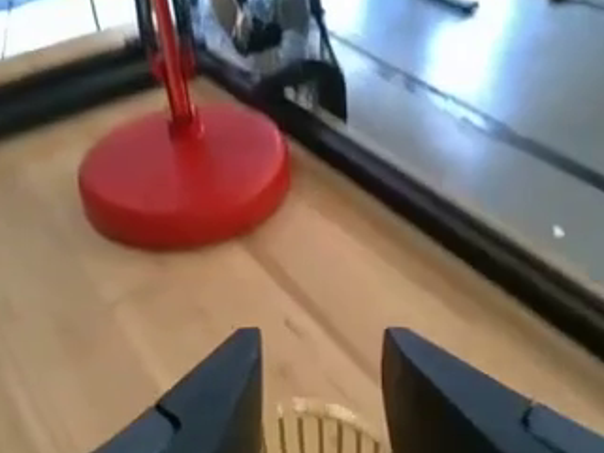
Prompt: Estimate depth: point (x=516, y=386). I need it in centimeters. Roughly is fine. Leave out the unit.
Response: 29

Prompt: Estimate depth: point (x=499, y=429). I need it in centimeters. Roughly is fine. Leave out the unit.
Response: 7

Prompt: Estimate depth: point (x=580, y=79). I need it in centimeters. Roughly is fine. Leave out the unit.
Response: 241

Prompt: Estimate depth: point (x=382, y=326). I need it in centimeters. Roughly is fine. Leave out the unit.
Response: 32

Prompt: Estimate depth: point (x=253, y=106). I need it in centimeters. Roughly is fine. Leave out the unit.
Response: 50

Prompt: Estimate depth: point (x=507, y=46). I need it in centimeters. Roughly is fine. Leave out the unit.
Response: 270

